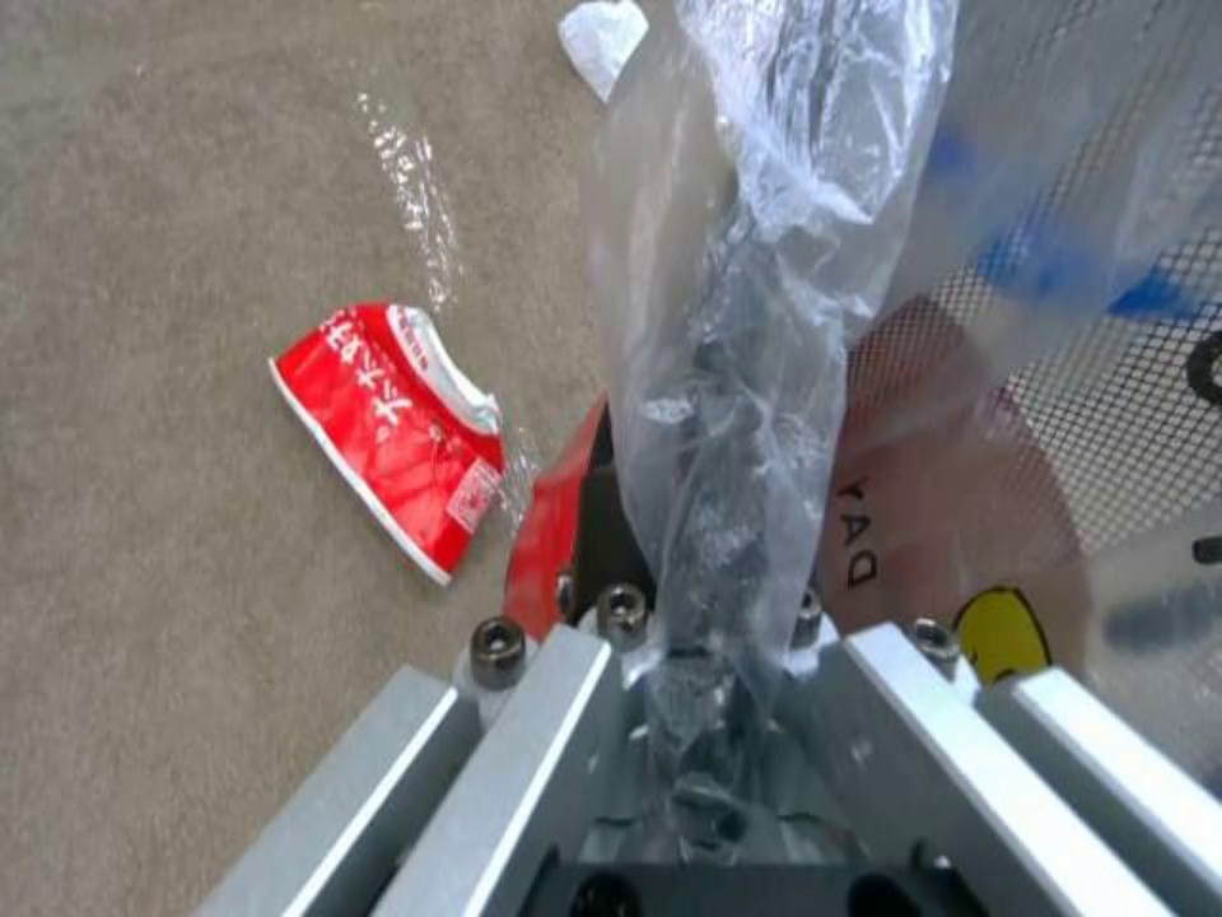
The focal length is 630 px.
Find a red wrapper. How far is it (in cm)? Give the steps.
Location: (376, 386)
Opposite edges: (348, 480), (470, 382)
Size in the image = √((470 - 348)² + (480 - 382)²) = 156 px
Real size ≈ 10.0 cm
Distance = focal length × real size / size in the image = 630 × 10.0 / 156 = 40.4 cm
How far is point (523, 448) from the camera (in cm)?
48.7
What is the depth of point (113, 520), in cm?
39.4
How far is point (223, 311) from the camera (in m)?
0.444
